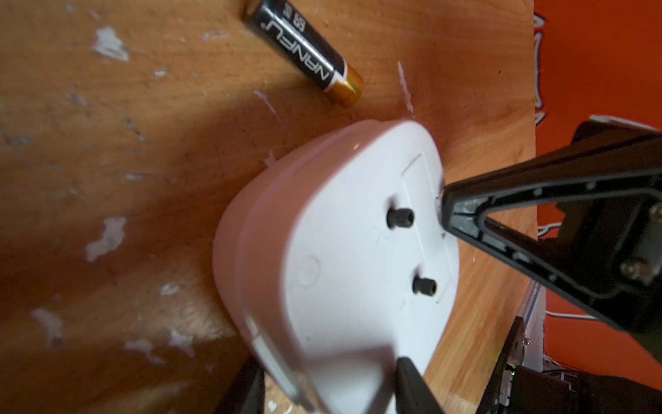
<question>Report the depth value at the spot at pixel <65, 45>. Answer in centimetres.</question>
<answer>6.5 cm</answer>
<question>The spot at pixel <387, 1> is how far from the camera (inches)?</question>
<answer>5.9 in</answer>
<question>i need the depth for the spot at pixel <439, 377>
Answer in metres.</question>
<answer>0.207 m</answer>
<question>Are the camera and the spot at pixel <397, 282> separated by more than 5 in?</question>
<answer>no</answer>
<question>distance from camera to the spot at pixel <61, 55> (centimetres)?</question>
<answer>6.4 cm</answer>
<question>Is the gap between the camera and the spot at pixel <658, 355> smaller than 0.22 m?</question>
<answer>yes</answer>
